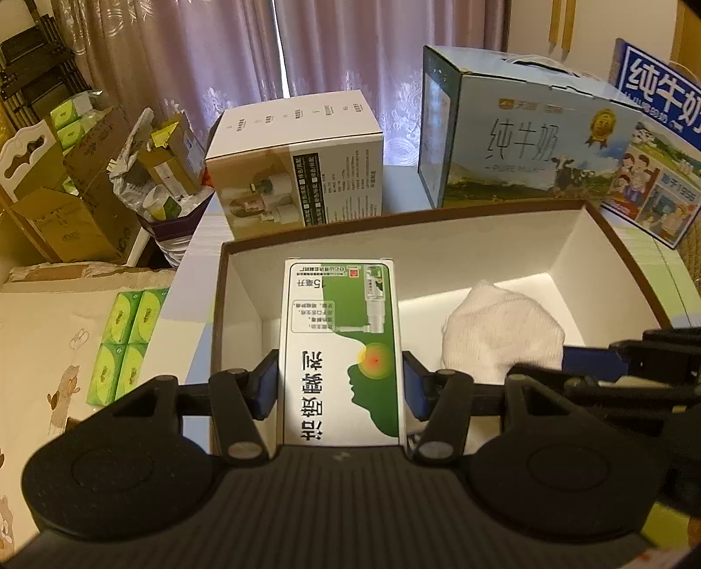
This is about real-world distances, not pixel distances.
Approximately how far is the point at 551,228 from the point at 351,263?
9.52 inches

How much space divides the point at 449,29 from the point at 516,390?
1292 millimetres

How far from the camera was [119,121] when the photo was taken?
2.673 ft

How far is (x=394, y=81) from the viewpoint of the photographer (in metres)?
1.10

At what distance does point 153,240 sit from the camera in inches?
37.20

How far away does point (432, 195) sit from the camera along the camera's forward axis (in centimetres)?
39.7

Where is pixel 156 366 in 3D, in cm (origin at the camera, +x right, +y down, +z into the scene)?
(-20.0, 9.5, 30.3)

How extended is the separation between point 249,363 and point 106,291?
762mm

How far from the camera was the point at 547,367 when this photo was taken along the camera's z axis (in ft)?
0.45

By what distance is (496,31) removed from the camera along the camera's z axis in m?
0.83

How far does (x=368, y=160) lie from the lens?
319 millimetres

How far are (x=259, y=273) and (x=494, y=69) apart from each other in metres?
0.30

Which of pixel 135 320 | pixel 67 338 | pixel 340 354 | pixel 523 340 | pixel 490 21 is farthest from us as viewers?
pixel 490 21

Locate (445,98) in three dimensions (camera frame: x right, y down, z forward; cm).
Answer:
(10.8, -18.5, 28.9)

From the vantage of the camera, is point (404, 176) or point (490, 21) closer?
point (404, 176)

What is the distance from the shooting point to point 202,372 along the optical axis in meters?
0.30

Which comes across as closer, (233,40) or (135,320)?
(135,320)

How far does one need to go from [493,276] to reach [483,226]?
0.09 m

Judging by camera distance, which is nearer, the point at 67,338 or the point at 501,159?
the point at 501,159

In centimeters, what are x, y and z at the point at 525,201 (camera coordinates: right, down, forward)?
(16.3, -6.7, 24.9)

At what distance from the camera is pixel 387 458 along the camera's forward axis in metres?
0.06

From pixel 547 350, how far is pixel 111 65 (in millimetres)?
1722

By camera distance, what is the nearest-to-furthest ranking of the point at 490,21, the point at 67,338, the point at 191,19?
the point at 67,338
the point at 490,21
the point at 191,19
